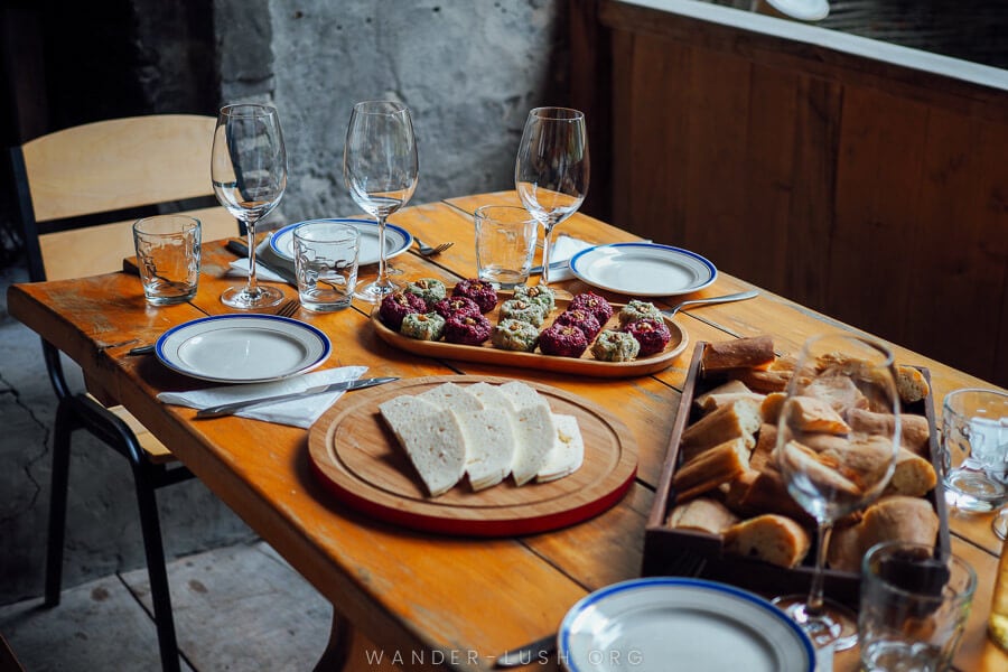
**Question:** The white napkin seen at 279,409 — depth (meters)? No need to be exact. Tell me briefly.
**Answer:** Around 1.6 metres.

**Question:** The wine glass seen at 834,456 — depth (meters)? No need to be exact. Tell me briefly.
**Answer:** Around 1.2 metres.

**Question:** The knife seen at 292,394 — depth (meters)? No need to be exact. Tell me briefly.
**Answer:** Around 1.6 metres.

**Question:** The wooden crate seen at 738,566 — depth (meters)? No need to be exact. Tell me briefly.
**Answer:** Around 1.3 metres.

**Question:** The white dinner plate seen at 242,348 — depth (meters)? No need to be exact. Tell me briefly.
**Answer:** Around 1.7 metres.

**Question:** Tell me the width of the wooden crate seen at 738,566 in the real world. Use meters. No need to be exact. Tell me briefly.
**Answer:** It measures about 0.2 metres.

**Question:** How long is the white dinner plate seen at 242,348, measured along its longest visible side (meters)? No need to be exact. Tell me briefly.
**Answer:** I'd guess 0.2 metres.

